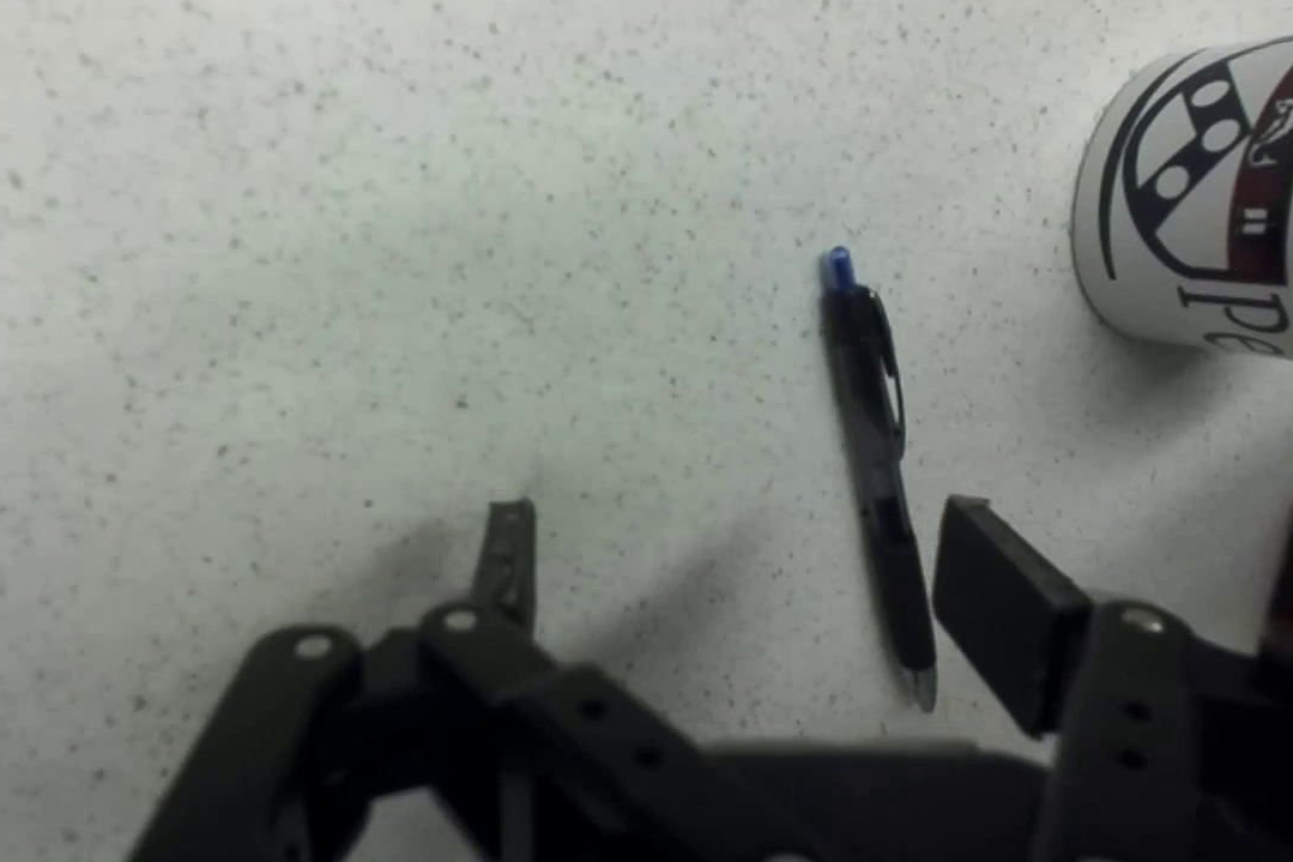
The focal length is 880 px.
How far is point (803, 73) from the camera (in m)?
0.199
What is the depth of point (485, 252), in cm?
18.0
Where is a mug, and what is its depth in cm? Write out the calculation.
Location: (1186, 216)
Edges: (1200, 49), (1200, 347)
Size in the image = 347 - 49 = 298 px
True size ≈ 7.6 cm
Distance = focal length · true size / size in the image = 880 · 7.6 / 298 = 22.4 cm
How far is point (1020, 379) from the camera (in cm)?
24.8
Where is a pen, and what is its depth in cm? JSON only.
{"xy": [875, 480], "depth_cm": 23.1}
